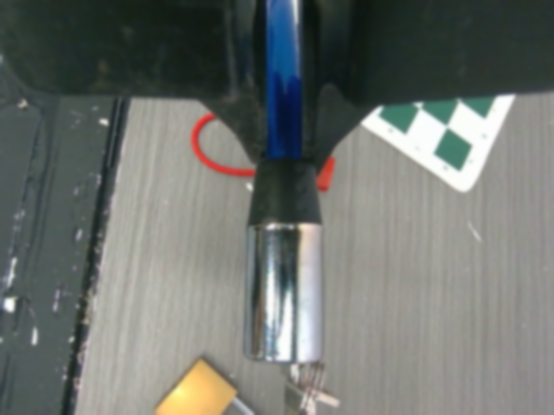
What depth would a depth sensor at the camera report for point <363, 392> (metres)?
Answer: 0.360 metres.
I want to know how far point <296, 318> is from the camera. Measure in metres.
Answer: 0.103 metres.
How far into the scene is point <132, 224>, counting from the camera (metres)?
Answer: 0.339 metres.
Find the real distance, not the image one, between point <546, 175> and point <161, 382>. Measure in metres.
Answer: 0.471 metres.
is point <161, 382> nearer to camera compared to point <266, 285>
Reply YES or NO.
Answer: NO.
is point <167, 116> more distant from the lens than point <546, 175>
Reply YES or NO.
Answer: NO.
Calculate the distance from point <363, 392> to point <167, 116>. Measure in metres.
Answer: 0.327 metres.
